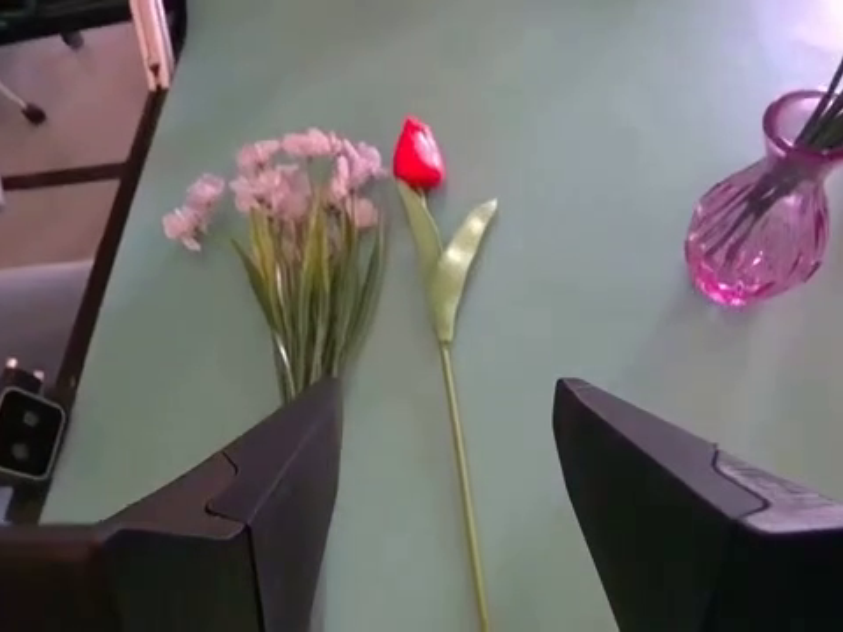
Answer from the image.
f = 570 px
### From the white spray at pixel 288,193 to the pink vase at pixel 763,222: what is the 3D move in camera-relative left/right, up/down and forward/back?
Right 23.8 cm, down 3.1 cm, back 9.2 cm.

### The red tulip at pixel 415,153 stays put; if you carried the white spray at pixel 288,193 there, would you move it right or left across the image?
Right.

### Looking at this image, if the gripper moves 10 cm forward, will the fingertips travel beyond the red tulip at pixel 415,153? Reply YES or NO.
NO.

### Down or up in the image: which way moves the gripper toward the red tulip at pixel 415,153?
Up.

